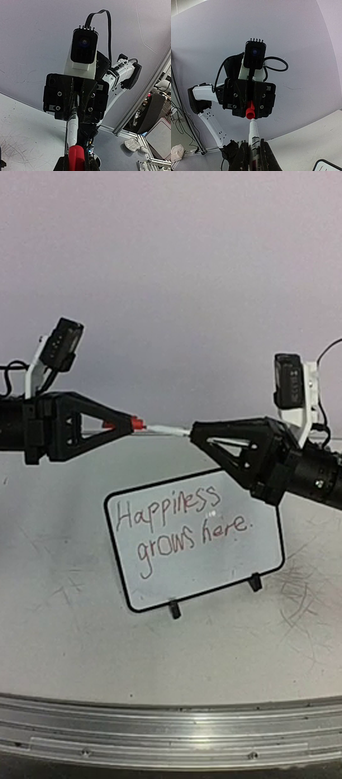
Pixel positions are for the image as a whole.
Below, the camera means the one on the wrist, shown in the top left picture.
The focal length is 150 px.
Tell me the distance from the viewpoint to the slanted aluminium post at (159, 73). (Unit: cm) 73.3 cm
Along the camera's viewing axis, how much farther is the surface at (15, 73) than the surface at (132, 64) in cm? 21.2 cm
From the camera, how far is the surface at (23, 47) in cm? 66.5 cm
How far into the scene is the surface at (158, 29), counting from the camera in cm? 65.3 cm
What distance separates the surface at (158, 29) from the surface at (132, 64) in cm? 32.4 cm
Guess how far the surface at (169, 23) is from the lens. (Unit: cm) 64.0 cm
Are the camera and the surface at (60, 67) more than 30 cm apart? yes
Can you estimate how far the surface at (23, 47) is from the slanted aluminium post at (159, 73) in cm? 70.9 cm
